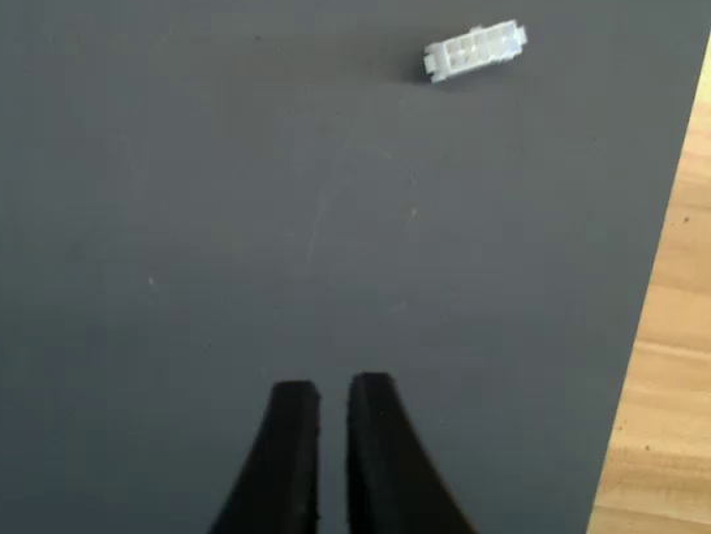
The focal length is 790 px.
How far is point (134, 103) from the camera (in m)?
0.26
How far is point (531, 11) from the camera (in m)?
0.26
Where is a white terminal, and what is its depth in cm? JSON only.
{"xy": [473, 51], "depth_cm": 23.9}
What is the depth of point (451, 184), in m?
0.27
